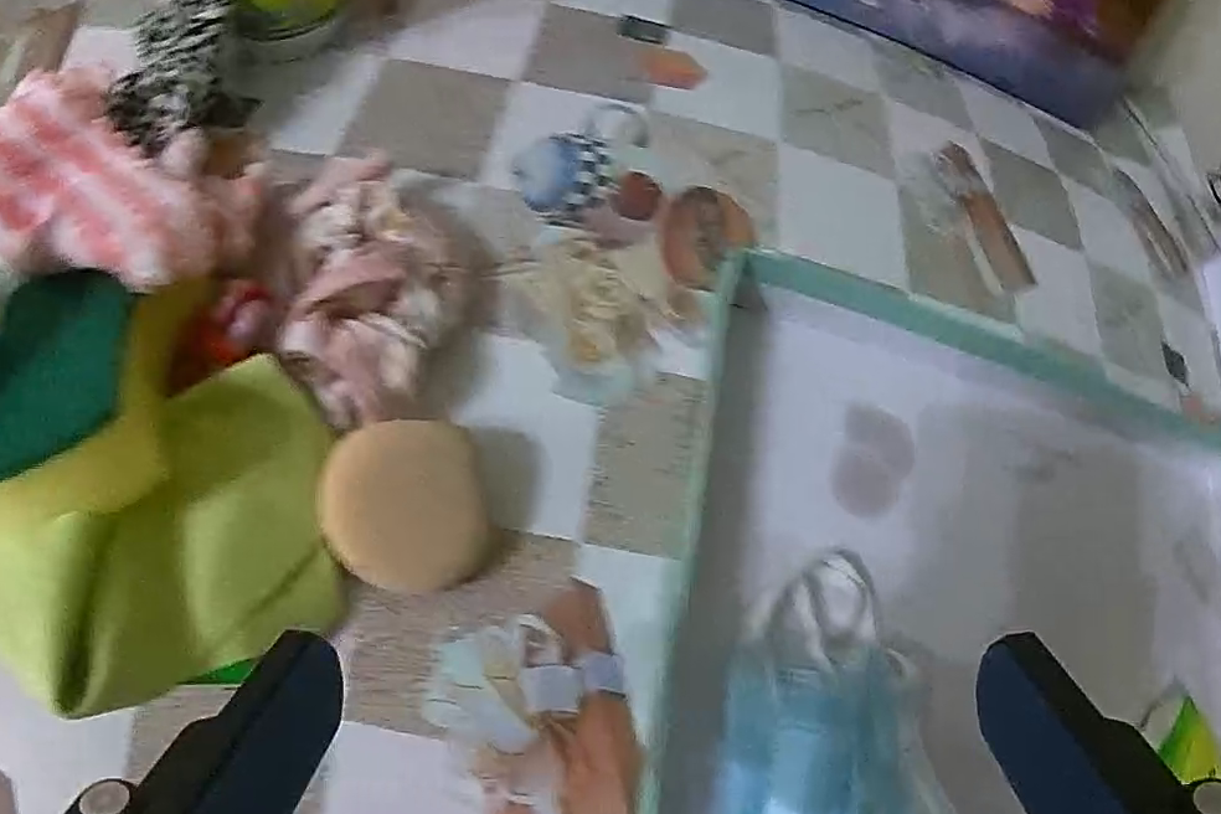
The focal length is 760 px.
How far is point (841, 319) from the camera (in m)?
0.276
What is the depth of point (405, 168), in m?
0.274
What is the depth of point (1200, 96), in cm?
47.7
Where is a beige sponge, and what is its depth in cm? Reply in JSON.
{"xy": [406, 524], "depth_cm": 19.6}
